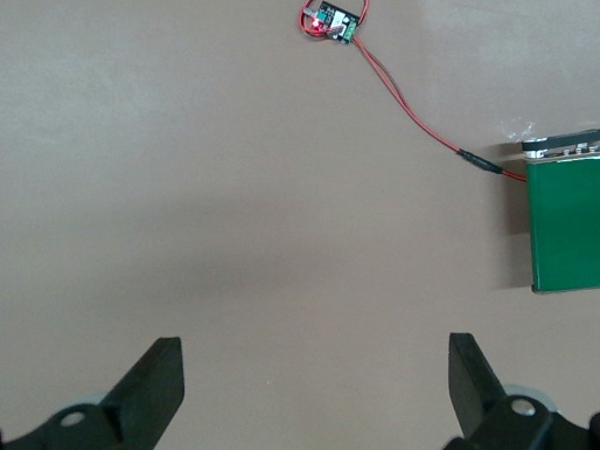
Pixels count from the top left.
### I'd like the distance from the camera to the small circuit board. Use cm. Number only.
53.2

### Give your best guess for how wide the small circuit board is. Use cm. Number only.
3.4

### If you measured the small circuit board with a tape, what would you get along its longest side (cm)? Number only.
4.9

